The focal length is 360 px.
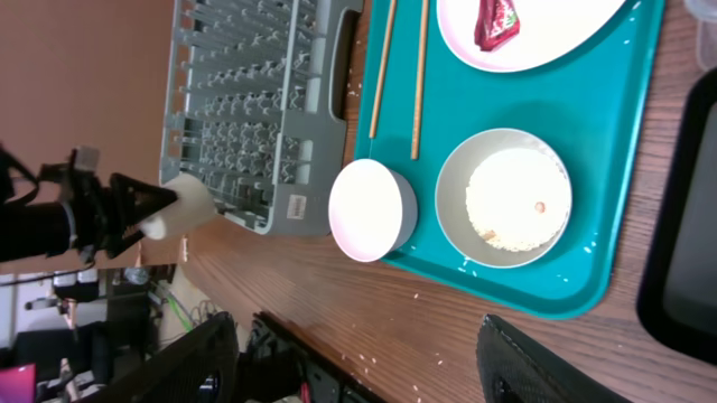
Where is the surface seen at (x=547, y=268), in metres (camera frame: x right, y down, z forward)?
(0.173, 0.061, 0.325)

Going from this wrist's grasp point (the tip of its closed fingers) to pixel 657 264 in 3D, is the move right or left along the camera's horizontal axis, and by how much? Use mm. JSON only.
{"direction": "right", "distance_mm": 223}

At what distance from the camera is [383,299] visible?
1.520 ft

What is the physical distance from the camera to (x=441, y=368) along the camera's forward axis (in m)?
0.400

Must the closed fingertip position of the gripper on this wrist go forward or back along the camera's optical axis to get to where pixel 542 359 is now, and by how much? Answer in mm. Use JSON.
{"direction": "back", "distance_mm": 28}

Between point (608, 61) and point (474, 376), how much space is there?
31.8 centimetres

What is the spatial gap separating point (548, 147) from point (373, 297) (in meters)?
0.280

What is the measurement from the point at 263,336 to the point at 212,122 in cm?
46.0

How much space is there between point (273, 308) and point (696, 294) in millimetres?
560

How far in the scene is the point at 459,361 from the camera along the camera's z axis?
385 millimetres

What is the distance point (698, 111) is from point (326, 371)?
478 mm

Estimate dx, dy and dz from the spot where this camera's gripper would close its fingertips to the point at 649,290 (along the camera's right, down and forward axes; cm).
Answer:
(22.0, 3.3, 17.4)

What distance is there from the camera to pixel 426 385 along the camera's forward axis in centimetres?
41.3

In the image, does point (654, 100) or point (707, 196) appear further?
point (654, 100)

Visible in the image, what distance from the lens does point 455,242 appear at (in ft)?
1.139

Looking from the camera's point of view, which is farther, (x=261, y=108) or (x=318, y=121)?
(x=261, y=108)

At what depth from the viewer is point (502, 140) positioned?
1.100 feet

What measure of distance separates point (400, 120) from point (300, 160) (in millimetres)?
141

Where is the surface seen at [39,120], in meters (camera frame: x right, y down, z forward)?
(-0.631, -0.160, 0.719)

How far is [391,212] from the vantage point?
0.430m

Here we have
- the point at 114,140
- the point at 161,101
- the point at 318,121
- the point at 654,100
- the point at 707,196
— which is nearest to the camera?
the point at 707,196

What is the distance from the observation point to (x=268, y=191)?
2.011 ft

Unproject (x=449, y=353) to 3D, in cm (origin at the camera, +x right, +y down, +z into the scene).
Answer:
(10.3, 16.7, 39.4)

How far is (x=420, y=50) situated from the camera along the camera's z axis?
16.67 inches

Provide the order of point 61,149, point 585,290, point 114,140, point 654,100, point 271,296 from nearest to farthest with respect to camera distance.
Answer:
point 654,100 < point 585,290 < point 271,296 < point 61,149 < point 114,140

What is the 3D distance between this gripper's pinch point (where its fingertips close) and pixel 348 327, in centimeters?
43.4

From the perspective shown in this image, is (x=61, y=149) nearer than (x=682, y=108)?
No
